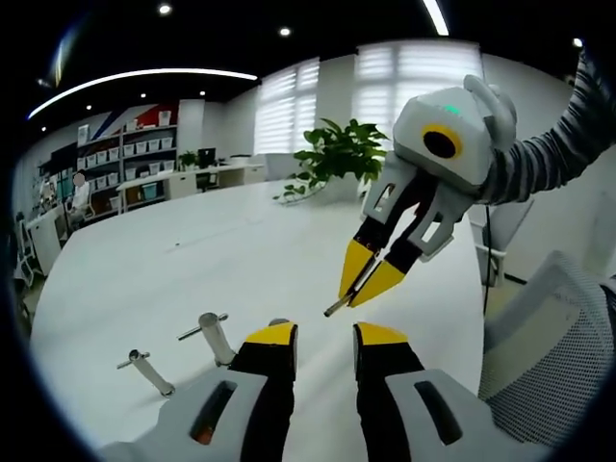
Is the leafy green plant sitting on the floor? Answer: No, it's on the table
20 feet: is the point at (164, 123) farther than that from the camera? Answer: nope
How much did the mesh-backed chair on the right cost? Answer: Can't tell from the photo
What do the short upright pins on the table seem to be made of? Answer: Metal
